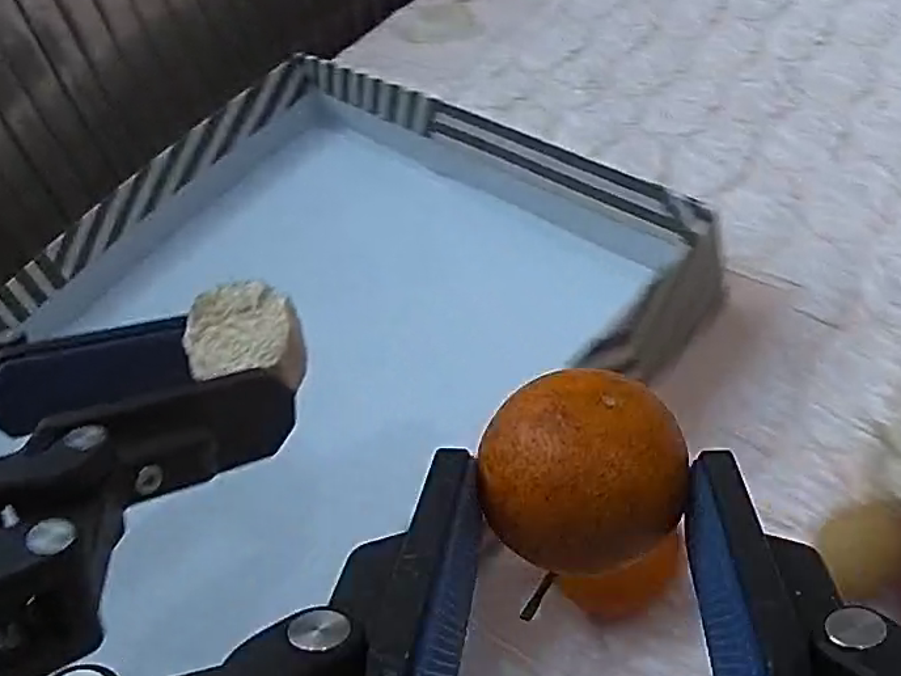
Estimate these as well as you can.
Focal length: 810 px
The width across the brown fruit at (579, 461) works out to 31 mm.
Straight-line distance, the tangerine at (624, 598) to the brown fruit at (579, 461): 83 mm.
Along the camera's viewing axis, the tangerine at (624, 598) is 177 mm out.
